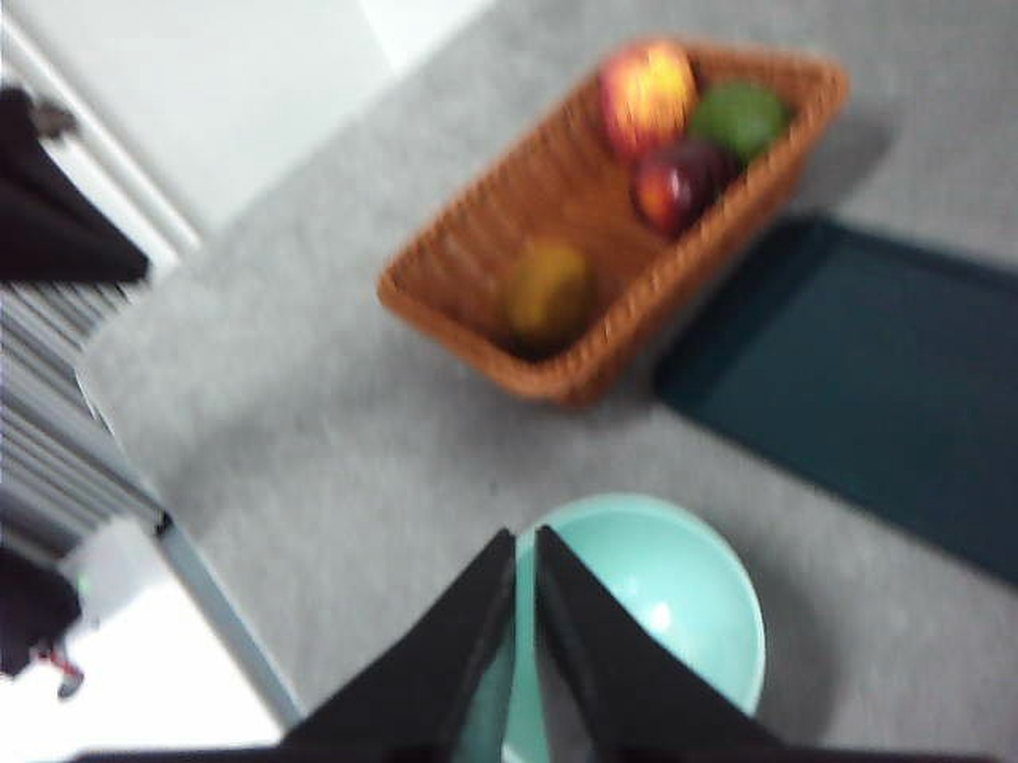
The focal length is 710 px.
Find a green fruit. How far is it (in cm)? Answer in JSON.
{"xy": [740, 116], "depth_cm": 45.5}
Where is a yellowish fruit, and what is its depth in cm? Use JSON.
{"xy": [549, 293], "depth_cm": 44.2}
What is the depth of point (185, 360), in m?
0.618
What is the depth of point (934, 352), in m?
0.376
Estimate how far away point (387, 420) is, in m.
0.488
